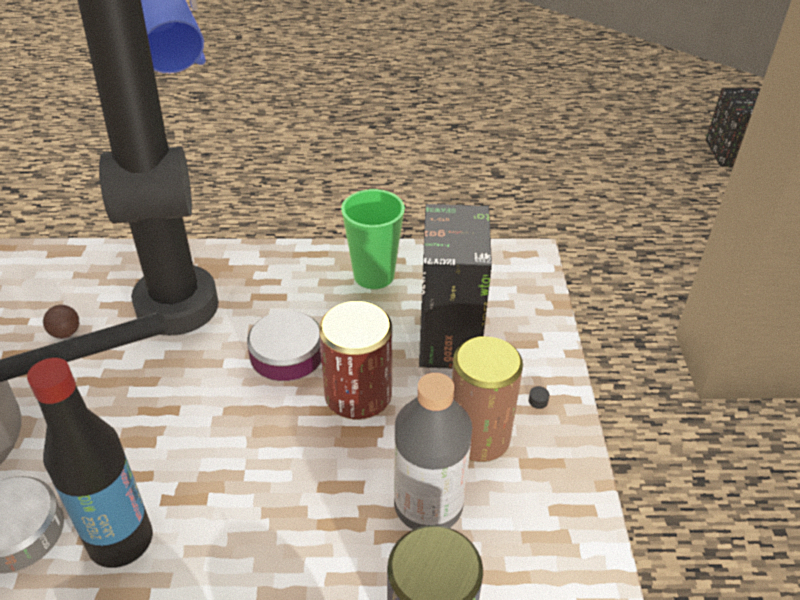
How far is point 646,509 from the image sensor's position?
1.78 m

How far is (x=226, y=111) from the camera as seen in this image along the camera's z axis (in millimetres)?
3022

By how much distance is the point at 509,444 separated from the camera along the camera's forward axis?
32.30 inches

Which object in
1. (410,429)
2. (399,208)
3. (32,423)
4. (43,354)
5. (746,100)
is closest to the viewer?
(410,429)

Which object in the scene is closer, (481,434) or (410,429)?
(410,429)

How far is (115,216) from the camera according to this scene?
2.714 feet

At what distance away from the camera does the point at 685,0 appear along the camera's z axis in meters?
3.30

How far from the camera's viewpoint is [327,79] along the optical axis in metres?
3.21

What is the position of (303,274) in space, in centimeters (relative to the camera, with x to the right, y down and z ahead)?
(-12.3, -3.3, 102.2)

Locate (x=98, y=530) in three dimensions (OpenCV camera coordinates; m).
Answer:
(-0.257, 0.196, 0.681)

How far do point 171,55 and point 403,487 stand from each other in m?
0.78

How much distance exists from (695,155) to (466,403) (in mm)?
2378

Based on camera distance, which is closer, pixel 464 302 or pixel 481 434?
pixel 481 434

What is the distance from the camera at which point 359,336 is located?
0.79m

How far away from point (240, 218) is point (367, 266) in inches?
64.89

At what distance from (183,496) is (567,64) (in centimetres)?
295.0

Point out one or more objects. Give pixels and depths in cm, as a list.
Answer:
- cup (373, 240): 93.8 cm
- can (356, 359): 78.2 cm

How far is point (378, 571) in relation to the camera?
2.379 ft
